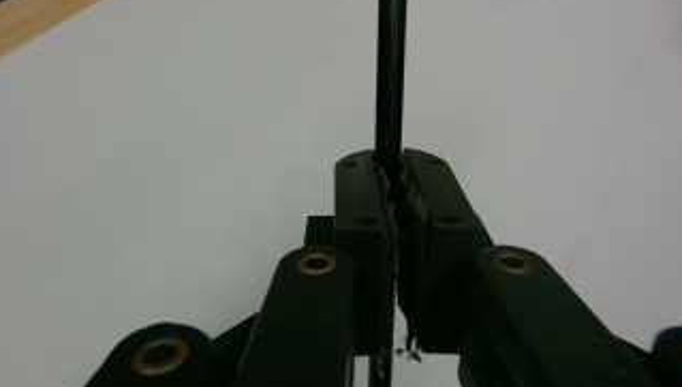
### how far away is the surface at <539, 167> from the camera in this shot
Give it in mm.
256 millimeters.

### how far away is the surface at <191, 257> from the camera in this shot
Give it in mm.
234 millimeters.

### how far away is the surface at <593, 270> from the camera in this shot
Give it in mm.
224 millimeters.

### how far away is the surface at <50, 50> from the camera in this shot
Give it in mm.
320 millimeters.

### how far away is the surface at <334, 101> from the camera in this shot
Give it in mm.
286 millimeters.

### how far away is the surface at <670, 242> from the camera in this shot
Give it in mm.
230 millimeters.

